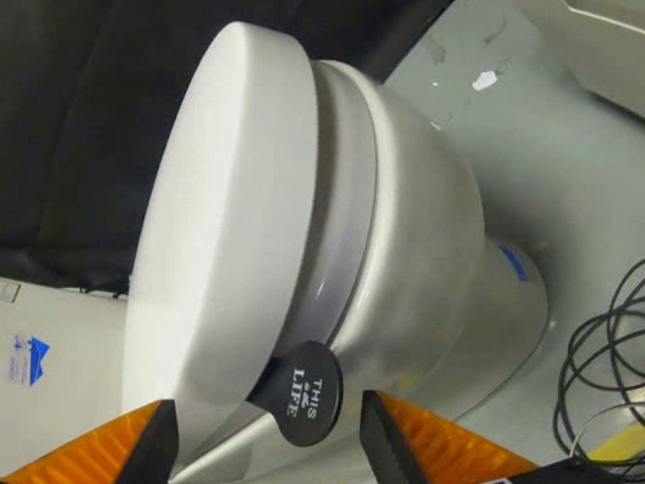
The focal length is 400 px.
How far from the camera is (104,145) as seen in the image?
3.320 ft

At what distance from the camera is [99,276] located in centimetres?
137.8

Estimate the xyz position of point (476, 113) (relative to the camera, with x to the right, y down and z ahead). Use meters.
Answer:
(0.393, -0.358, 0.878)

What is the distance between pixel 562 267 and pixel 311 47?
934 millimetres

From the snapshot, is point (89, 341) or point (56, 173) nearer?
point (89, 341)

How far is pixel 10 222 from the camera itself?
3.438 feet

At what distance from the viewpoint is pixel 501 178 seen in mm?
775

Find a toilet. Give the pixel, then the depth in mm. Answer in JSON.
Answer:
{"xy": [351, 207], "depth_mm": 197}

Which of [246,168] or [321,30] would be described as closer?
[246,168]

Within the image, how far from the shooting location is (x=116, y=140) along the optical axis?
40.09 inches

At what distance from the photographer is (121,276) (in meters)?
1.427

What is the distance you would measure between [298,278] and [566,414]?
1.877 feet

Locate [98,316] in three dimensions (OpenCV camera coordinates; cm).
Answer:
(-36.7, 14.6, 56.9)

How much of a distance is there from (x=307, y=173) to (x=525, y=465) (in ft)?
0.536

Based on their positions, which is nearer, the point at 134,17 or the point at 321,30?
the point at 134,17

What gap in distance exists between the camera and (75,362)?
0.469m

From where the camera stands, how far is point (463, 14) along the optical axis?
0.996m

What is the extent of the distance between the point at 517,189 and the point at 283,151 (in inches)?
27.38
